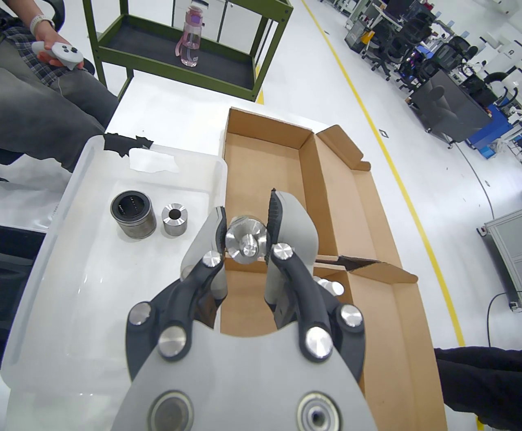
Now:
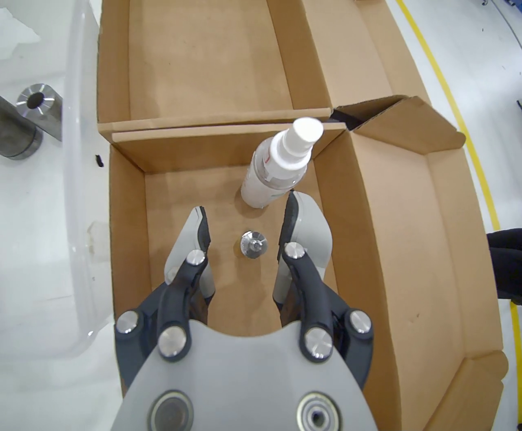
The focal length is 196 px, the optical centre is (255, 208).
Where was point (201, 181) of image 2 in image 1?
[251, 281]
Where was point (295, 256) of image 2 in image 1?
moved
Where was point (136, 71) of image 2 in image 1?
hidden
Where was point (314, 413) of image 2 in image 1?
on the gripper
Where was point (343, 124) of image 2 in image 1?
[343, 267]
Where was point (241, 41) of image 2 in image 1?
[285, 192]
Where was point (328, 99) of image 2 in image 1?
[336, 251]
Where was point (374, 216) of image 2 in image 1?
hidden
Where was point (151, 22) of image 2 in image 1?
[235, 169]
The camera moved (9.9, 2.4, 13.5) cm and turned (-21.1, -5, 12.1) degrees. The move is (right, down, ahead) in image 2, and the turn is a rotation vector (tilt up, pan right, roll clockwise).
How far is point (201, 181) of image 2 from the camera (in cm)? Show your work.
In image 1: (251, 281)
Lens distortion: small
With the camera's turn undone = (251, 281) rotated by (21.1, 5, -12.1) degrees = (275, 204)
Disparity in x = 275 - 201 = 74 px
Pixels from centre = 275 - 255 = 20 px
Depth = (focal length · move right - pixels from centre · move ahead) / disparity = (196 · 9.9 - 20 · 13.5) / 74 = (1940.4 - 270) / 74 = 1670.4 / 74 = 22.6 cm
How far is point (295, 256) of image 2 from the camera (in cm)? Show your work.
In image 1: it moved, so can't triangulate
Depth by eye ≈ 8.7 cm
